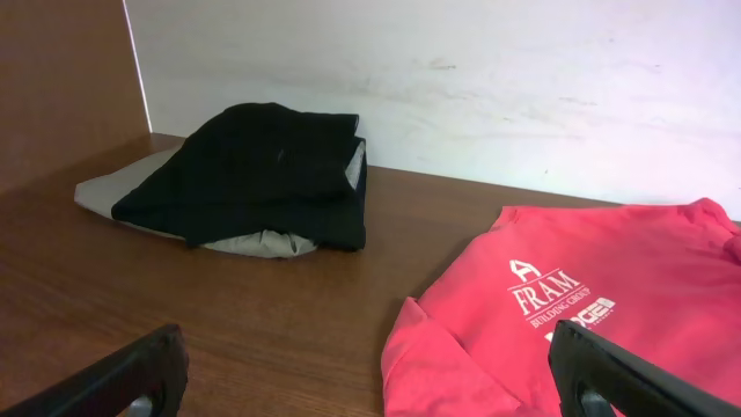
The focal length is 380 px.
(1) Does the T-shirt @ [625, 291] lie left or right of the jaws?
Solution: right
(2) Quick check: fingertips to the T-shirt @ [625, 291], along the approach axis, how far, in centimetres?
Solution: 24.5
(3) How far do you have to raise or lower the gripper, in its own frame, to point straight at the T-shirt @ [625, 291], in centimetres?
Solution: down: 17.9
